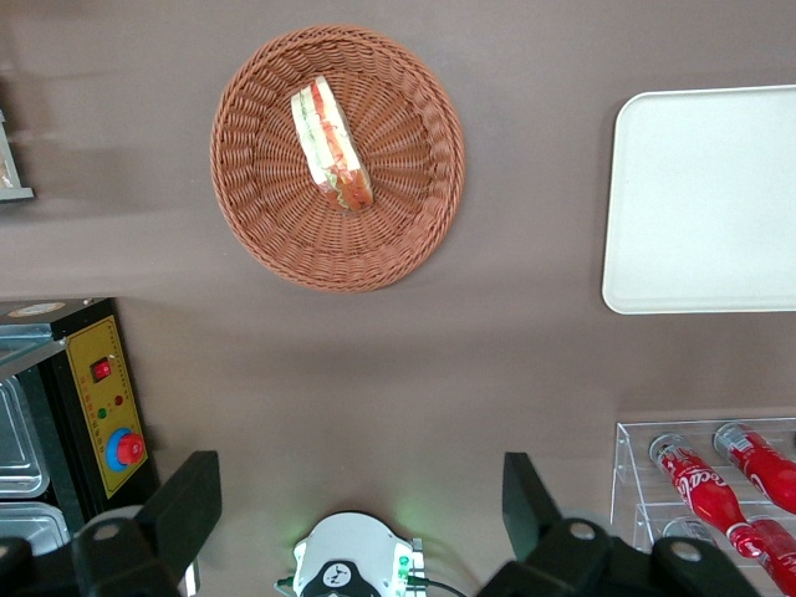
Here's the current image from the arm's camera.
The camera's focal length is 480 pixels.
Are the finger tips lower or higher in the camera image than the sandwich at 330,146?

The finger tips are lower in the camera image.

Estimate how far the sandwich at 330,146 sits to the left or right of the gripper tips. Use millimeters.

About 60 millimeters to the left.

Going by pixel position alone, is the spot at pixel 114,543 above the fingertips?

No.

